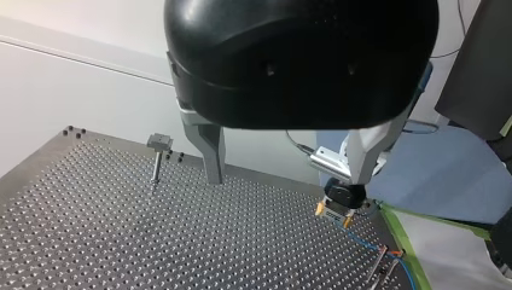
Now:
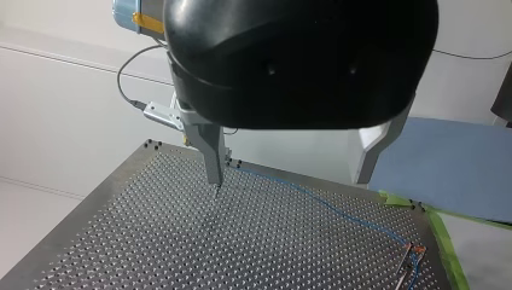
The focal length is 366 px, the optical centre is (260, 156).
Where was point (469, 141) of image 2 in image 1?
[417, 139]
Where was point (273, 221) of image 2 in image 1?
[222, 223]
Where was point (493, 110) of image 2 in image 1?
[436, 109]
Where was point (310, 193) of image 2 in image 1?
[262, 190]
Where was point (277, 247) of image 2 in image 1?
[227, 252]
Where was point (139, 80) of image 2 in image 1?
[62, 59]
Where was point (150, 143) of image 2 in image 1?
[71, 130]
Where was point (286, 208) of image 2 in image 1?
[236, 207]
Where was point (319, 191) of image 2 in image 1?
[271, 188]
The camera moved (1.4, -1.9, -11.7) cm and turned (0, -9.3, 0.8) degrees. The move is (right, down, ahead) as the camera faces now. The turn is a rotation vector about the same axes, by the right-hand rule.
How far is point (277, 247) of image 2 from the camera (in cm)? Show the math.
In image 1: (227, 252)
Lens distortion: small
Without the rotation = (227, 252) rotated by (0, 9.3, -0.8) degrees = (288, 252)
Disparity in x = 288 - 277 = 11 px
Pixels from centre = 288 - 260 = 28 px
Depth = (focal length * move right - pixels from centre * move ahead) / disparity = (366 * 1.4 - 28 * (-11.7)) / 11 = (512.4 - (-327.6)) / 11 = 840 / 11 = 76.4 cm
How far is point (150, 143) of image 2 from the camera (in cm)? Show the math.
In image 1: (71, 130)
Lens distortion: small
Without the rotation = (71, 130) rotated by (0, 9.3, -0.8) degrees = (141, 134)
Disparity in x = 141 - 150 = -9 px, too small to triangulate
Depth by eye ~ 106.8 cm
